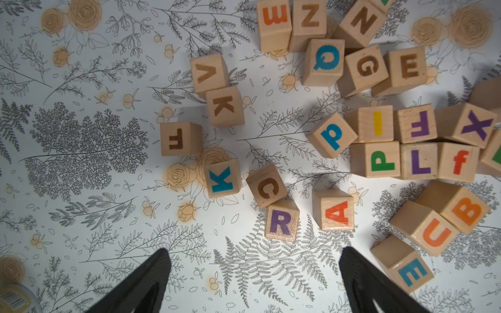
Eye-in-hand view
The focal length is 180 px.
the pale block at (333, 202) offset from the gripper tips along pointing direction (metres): 0.06
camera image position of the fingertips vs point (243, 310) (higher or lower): higher
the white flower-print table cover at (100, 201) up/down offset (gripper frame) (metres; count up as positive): -0.05
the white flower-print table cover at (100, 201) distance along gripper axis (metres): 0.10
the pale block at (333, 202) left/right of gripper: right
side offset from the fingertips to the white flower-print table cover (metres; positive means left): 0.18
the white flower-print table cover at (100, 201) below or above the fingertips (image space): above
